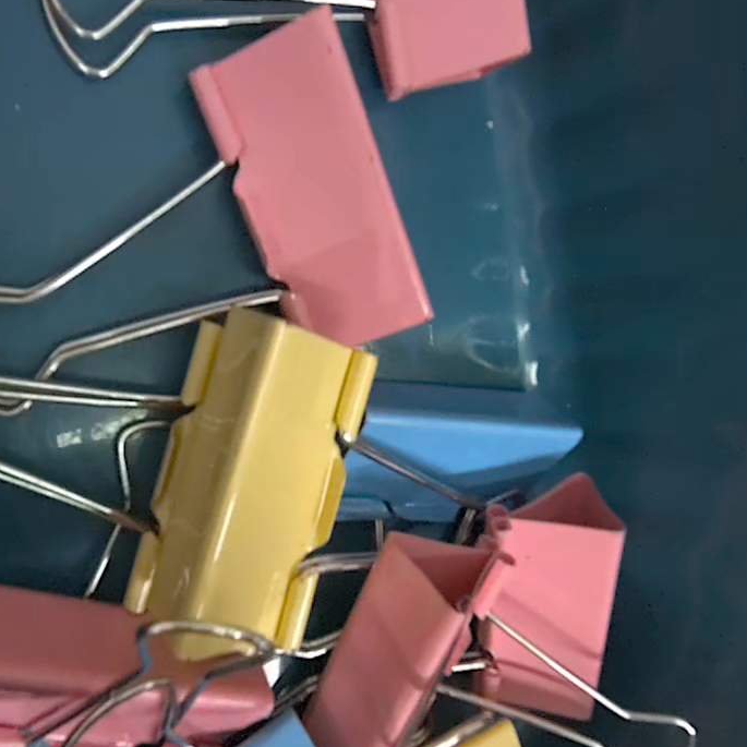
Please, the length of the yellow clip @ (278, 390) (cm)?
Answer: 4.3
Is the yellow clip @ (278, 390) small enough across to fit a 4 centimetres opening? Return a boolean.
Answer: true
